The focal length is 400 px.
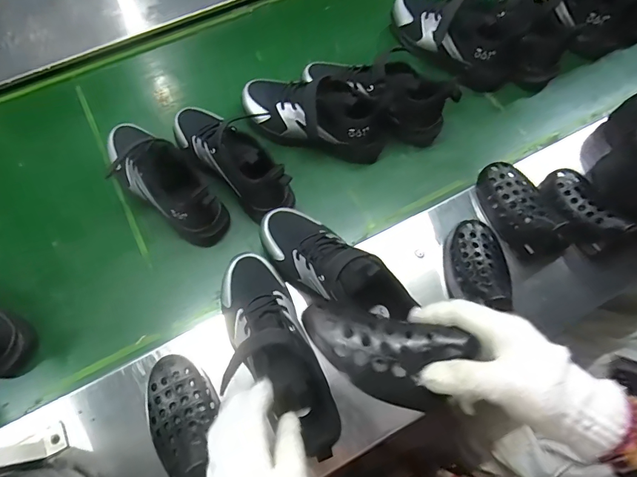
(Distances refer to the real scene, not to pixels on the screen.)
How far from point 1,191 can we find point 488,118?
864 mm

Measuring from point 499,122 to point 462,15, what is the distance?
19.8 cm

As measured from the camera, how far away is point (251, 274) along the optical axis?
519mm

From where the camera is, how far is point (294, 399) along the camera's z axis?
416 millimetres

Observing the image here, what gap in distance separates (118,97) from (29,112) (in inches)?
6.20

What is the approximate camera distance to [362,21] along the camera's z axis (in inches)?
32.78

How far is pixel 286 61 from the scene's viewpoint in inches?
30.24

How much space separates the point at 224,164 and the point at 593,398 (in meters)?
0.488

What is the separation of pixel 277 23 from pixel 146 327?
2.093 feet

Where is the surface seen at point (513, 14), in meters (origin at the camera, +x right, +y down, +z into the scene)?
(0.342, -0.397, 0.742)

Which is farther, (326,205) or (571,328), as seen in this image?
(571,328)

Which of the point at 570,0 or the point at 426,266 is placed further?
the point at 570,0

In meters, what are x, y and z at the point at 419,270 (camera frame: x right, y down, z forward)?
(0.146, 0.048, 0.606)

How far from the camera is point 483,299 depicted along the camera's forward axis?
530 mm

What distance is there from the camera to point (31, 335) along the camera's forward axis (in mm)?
535

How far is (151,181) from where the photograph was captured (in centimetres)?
54.4

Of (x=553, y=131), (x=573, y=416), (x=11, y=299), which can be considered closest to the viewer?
(x=573, y=416)

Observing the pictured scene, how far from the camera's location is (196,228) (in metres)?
0.560

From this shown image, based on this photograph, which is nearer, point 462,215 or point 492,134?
point 462,215

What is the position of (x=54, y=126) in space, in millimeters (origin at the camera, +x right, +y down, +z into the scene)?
(-471, -199, 666)

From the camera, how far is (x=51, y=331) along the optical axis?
1.769 ft

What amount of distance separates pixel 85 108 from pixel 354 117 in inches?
19.07

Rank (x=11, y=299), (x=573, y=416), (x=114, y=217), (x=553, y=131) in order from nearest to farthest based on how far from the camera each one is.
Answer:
1. (x=573, y=416)
2. (x=11, y=299)
3. (x=114, y=217)
4. (x=553, y=131)
